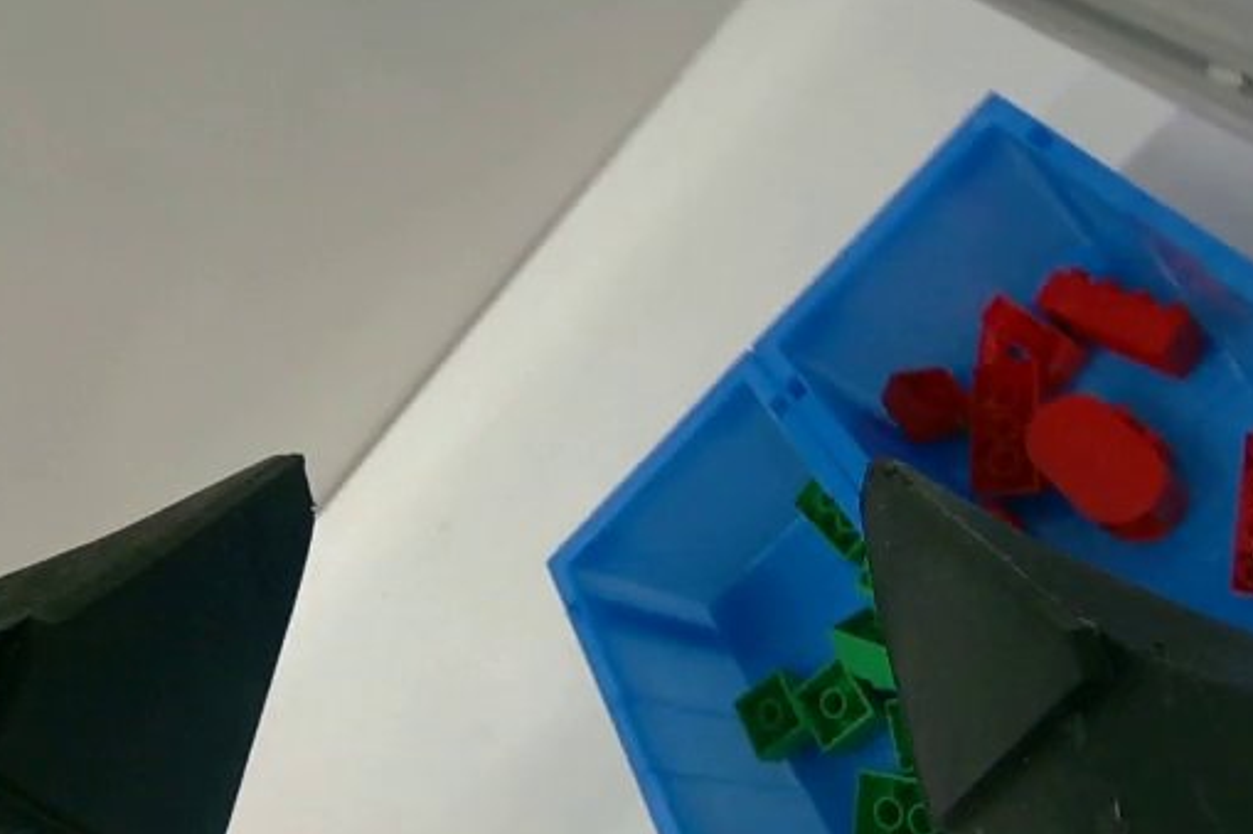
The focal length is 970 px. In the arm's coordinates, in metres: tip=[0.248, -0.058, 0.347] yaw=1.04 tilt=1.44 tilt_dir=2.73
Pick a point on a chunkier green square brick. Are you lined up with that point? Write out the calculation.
Chunkier green square brick: at (771, 719)
Going straight down, the gripper lands at: (1228, 733)
Error right in the picture ~ -0.189 m
Error up in the picture ~ 0.024 m
Picture right, in the arm's axes = (cos(yaw), sin(yaw)) = (cos(1.04), sin(1.04)) = (0.506, 0.862)
Picture up, in the arm's axes = (-sin(yaw), cos(yaw)) = (-0.862, 0.506)
Move = error right * picture right + error up * picture up = -0.189 * (0.506, 0.862) + 0.024 * (-0.862, 0.506) = (-0.116, -0.151) m
Target = tip + move = (0.248, -0.058) + (-0.116, -0.151) = (0.132, -0.209) m
Length of the move = sqrt((-0.116)**2 + (-0.151)**2) = 0.190 m
Lined up (within 0.02 m)? 0.190 >= 0.02, so no
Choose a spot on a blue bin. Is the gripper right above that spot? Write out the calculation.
Blue bin: at (700, 586)
Going straight down, the gripper lands at: (1228, 733)
Error right in the picture ~ -0.229 m
Error up in the picture ~ 0.098 m
Picture right, in the arm's axes = (cos(yaw), sin(yaw)) = (cos(1.04), sin(1.04)) = (0.506, 0.862)
Picture up, in the arm's axes = (-sin(yaw), cos(yaw)) = (-0.862, 0.506)
Move = error right * picture right + error up * picture up = -0.229 * (0.506, 0.862) + 0.098 * (-0.862, 0.506) = (-0.200, -0.148) m
Target = tip + move = (0.248, -0.058) + (-0.200, -0.148) = (0.048, -0.206) m
Length of the move = sqrt((-0.200)**2 + (-0.148)**2) = 0.249 m
Lined up (within 0.02 m)? 0.249 >= 0.02, so no
